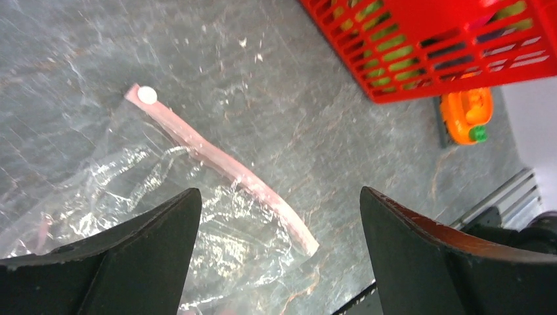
The camera sees the spot at <11, 154> at a depth of 0.22 metres.
The range from the camera to the spot at <178, 97> is 0.29 metres.
Comparing how far the spot at <8, 187> and the spot at <105, 261> are from the camera, the nearer is the spot at <105, 261>.
